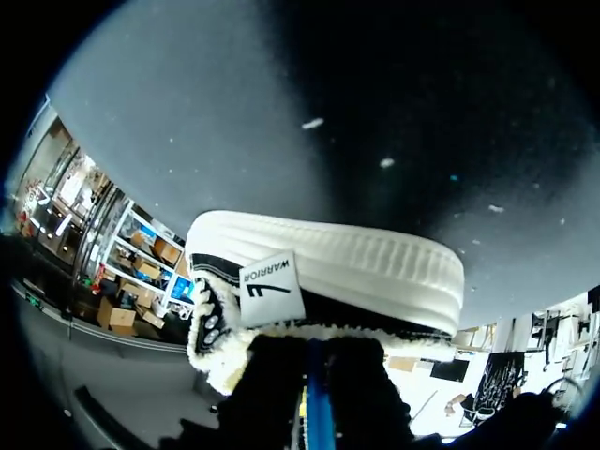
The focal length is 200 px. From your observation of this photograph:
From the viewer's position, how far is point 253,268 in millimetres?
108

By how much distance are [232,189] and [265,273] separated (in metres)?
0.049

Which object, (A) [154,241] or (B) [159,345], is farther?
(B) [159,345]

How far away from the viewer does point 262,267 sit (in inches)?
4.13

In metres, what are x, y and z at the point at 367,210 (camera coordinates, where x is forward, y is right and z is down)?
(0.075, 0.022, -0.012)

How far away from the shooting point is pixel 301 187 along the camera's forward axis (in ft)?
0.254

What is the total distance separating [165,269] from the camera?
220.1 centimetres

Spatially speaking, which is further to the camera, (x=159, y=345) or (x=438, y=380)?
(x=159, y=345)

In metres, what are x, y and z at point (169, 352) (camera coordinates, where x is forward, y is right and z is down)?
(2.671, -2.889, 2.271)

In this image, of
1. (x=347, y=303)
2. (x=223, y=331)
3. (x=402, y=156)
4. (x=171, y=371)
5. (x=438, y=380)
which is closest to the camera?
(x=402, y=156)

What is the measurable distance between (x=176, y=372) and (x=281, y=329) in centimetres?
460.8

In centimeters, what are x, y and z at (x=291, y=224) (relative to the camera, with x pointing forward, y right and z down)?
(10.9, -1.2, -0.9)

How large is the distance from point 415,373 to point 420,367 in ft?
0.377

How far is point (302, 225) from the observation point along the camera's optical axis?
10.6 cm

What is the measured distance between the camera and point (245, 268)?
11.1 cm

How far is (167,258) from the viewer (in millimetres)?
2218

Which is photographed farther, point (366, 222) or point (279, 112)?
point (366, 222)

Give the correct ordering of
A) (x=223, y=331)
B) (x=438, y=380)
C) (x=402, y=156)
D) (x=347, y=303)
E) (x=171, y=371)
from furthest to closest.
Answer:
(x=171, y=371), (x=438, y=380), (x=223, y=331), (x=347, y=303), (x=402, y=156)

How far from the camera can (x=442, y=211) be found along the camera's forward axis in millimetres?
57

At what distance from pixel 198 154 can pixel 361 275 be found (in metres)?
0.095

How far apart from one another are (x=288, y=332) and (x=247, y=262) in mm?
48

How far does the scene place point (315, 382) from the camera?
0.074m

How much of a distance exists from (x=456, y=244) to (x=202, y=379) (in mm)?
4812
